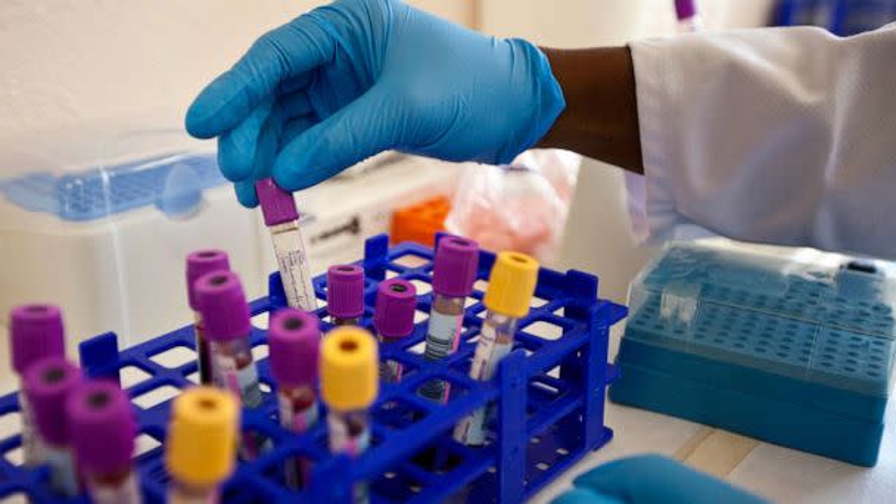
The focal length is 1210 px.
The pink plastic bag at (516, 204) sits 777 mm from the camera.
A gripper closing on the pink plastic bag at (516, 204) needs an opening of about 86 mm.
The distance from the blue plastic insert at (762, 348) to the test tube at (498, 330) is 155 mm.
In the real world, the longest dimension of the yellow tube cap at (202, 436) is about 29 mm.
